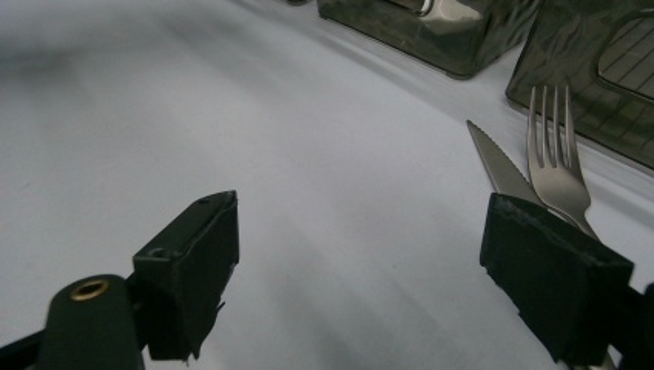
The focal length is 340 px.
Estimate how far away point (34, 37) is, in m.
0.305
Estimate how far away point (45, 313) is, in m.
0.135
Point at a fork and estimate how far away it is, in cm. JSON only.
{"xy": [554, 168], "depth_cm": 15.8}
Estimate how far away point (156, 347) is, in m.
0.062
